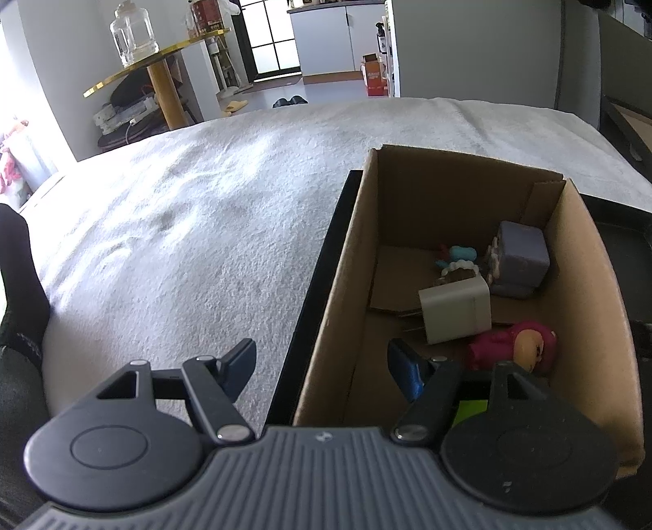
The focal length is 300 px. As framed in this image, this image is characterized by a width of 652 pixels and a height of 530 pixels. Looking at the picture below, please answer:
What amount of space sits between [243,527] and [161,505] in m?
0.015

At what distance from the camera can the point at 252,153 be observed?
451mm

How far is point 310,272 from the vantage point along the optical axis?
246 millimetres

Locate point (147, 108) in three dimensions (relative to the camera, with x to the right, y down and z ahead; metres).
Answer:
(-0.810, -0.761, 1.093)

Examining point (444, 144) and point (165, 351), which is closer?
point (165, 351)

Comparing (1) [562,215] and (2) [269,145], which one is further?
(2) [269,145]

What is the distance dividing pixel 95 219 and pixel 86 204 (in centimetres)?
12.3

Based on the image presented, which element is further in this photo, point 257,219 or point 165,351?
point 257,219

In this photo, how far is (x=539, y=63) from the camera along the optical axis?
0.900 meters

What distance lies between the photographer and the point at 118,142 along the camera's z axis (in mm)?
1055

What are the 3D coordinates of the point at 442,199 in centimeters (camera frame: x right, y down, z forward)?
(8.3, -5.0, 19.5)

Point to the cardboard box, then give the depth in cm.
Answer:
(338, 294), 11.7 cm

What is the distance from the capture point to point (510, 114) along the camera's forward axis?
0.432 m

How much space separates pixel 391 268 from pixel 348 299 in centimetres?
10.0

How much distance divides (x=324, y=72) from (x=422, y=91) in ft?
4.229

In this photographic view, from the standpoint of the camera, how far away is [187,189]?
402mm

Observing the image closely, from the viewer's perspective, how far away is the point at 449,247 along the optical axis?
22.2 cm

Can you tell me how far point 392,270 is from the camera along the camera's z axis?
8.78 inches
